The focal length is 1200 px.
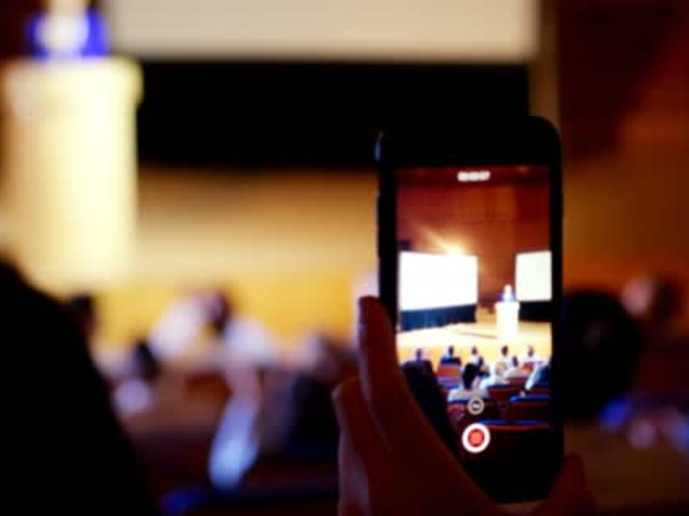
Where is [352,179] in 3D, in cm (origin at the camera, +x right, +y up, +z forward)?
(5, 48, 735)

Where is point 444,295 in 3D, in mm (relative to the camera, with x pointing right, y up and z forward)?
(63, -24, 768)

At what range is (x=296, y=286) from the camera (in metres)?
6.98

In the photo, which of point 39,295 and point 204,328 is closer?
point 39,295

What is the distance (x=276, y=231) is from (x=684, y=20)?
2.64m

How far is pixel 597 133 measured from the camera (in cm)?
696

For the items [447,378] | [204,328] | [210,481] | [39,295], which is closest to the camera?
[447,378]

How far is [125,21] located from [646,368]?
3443mm

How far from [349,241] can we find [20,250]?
1913 mm

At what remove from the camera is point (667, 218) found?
7123 mm

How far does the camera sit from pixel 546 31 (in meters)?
6.80

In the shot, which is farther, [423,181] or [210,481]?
[210,481]

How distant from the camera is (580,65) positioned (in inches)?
275

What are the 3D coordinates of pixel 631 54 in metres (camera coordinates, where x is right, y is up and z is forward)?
(1.65, 1.17, 7.00)

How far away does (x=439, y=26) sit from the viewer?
6.98 m

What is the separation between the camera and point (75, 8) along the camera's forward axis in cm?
666

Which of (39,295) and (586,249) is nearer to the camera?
(39,295)

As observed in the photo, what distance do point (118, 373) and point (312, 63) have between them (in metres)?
2.59

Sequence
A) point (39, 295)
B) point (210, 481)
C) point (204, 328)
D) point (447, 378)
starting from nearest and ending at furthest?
point (447, 378) < point (39, 295) < point (210, 481) < point (204, 328)

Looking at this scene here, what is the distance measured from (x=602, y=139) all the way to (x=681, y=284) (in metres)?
0.95

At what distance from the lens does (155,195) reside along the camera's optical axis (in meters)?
6.95

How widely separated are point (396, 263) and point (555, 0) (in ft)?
20.6

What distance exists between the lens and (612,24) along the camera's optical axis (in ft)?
22.6
